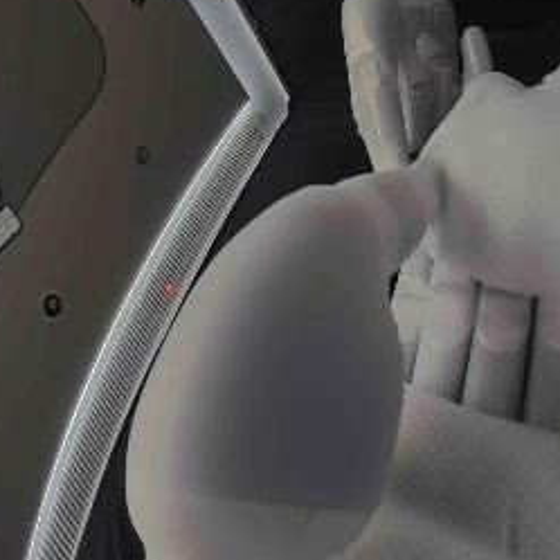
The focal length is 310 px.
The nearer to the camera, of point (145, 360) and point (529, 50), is point (529, 50).
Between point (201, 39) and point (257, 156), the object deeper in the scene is point (257, 156).
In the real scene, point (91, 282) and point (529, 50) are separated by 6.0 ft, point to point.
